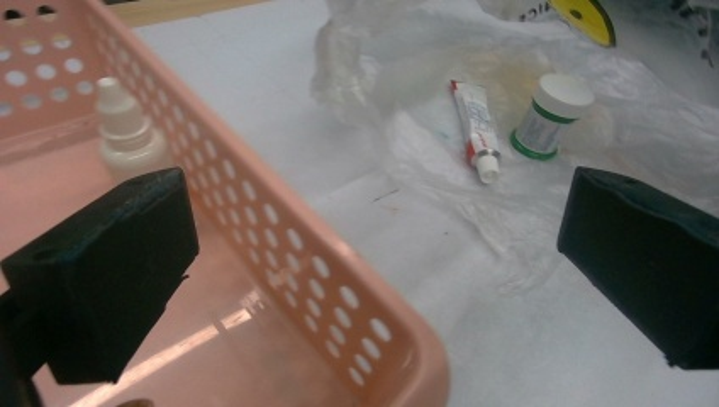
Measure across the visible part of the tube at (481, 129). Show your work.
Real size ~ 2.3 cm
Edge pixels: (464, 133), (492, 127)
Apparent size = sqrt((492 - 464)**2 + (133 - 127)**2) = 29 px
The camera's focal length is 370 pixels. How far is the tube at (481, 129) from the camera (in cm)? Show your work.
Distance = focal length * real size / apparent size = 370 * 2.3 / 29 = 29.3 cm
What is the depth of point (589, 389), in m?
0.186
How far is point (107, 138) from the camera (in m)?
0.165
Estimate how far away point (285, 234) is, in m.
0.141
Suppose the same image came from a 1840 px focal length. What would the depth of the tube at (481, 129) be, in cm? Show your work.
Distance = focal length * real size / apparent size = 1840 * 2.3 / 29 = 145.9 cm
